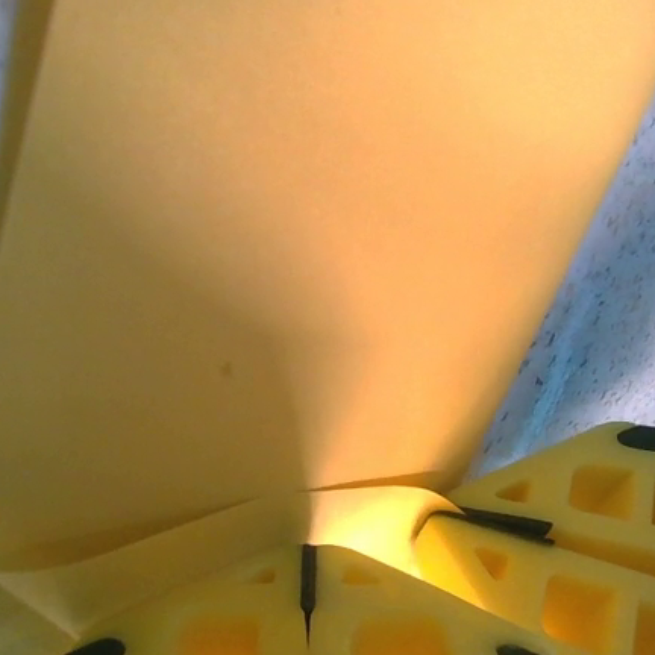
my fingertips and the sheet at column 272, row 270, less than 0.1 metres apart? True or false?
True.
